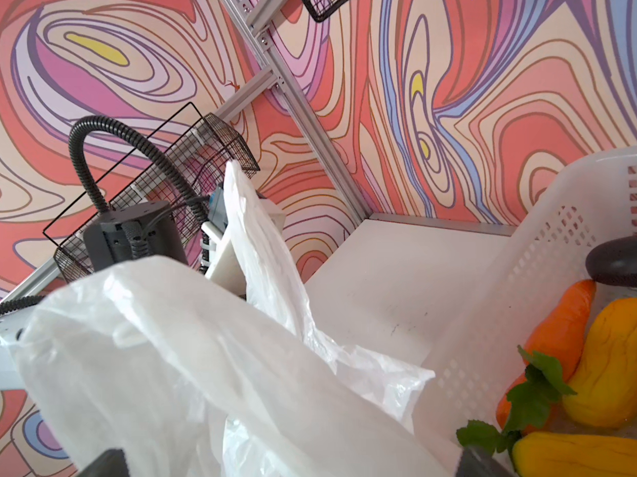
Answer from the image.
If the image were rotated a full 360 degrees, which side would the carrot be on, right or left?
Right
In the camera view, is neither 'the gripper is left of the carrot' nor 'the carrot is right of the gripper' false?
Yes
